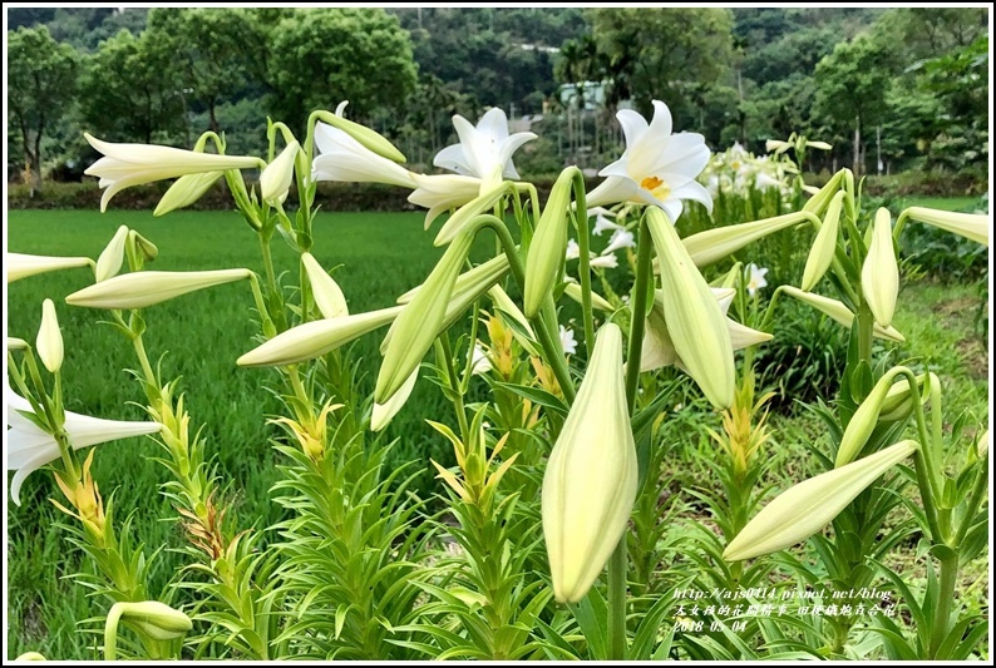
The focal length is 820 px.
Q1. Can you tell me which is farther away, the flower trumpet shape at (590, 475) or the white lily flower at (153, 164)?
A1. The white lily flower is further away.

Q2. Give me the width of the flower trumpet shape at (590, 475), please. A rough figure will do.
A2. Roughly 5 centimeters.

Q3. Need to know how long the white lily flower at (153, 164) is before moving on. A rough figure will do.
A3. It measures roughly 13 centimeters.

